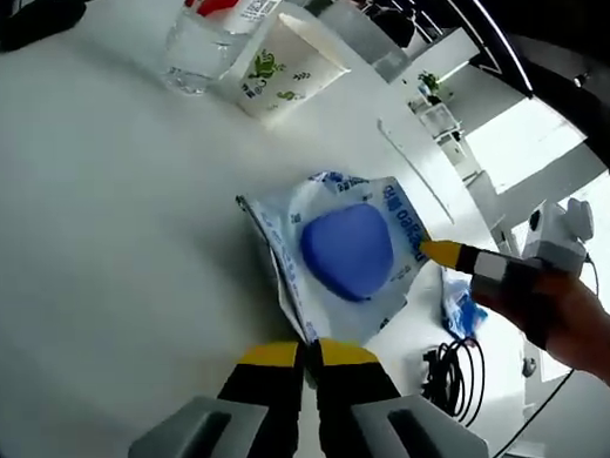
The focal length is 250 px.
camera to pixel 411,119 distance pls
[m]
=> 0.717m
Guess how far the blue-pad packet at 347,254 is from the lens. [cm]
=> 17.4cm
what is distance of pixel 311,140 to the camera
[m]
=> 0.232m
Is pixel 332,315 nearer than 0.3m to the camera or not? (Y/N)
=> Y
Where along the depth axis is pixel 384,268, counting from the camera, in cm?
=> 19.7cm
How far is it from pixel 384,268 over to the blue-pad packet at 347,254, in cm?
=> 4.5cm
